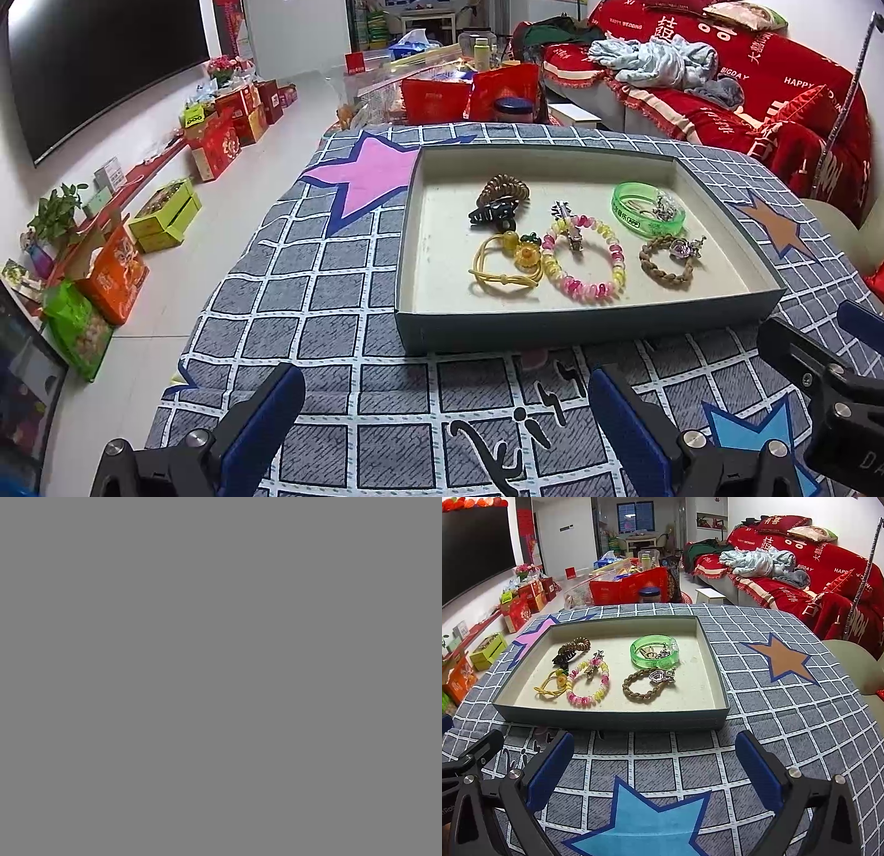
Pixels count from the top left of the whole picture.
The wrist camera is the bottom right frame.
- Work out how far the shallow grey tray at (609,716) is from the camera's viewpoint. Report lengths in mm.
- Its depth is about 175 mm.
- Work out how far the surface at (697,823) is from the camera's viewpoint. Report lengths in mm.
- Its depth is about 124 mm.
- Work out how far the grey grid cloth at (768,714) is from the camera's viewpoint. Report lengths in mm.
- Its depth is about 206 mm.
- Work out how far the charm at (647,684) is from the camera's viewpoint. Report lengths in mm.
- Its depth is about 245 mm.
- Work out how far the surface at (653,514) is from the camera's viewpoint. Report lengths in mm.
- Its depth is about 4183 mm.
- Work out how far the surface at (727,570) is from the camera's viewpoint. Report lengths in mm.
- Its depth is about 1454 mm.
